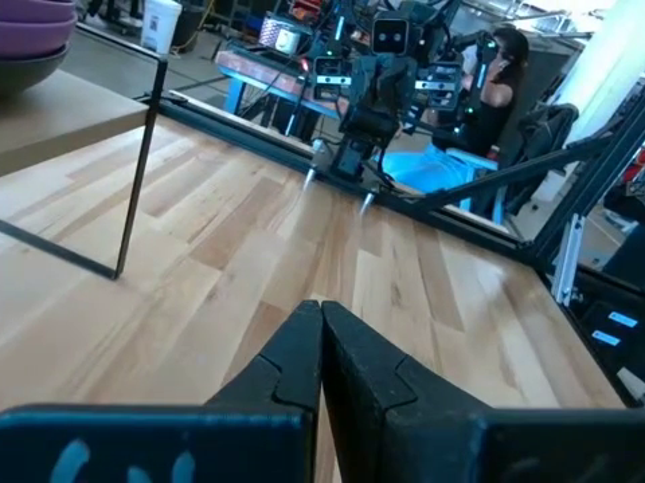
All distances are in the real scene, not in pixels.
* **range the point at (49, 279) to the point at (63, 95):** 14.8 centimeters.
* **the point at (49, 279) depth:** 31.5 centimeters.
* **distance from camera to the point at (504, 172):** 73.9 centimeters.
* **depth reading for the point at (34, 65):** 18.9 centimeters.
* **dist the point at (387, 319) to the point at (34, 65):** 37.2 centimeters.
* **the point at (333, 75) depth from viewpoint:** 57.8 centimeters.
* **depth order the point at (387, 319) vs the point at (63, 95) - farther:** The point at (387, 319).
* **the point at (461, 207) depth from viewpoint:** 89.7 centimeters.
